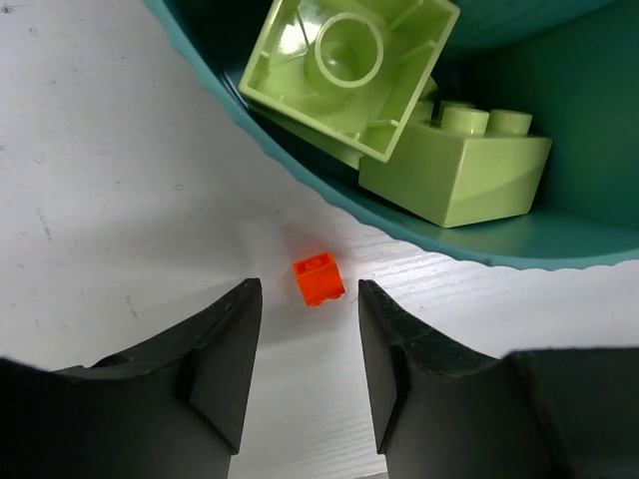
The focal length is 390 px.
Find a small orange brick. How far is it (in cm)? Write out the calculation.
Position in the image: (318, 276)
Edge pixels: (311, 258), (326, 298)
Size in pixels = sqrt((326 - 311)^2 + (298 - 258)^2) = 43 px
Real size: about 1.7 cm
Depth = focal length * real size / size in pixels = 390 * 1.7 / 43 = 15.4 cm
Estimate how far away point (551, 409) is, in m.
0.031
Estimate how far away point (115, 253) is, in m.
0.146
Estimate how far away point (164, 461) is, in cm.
6.8
